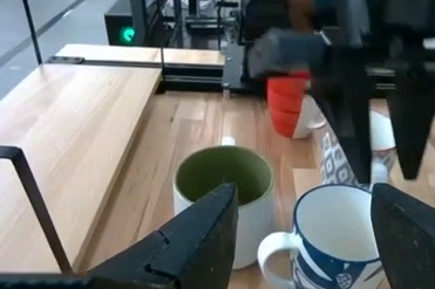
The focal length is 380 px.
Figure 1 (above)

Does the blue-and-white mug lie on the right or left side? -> right
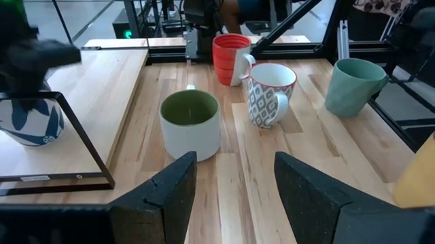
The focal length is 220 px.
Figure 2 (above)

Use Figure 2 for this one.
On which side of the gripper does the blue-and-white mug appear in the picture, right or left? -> left
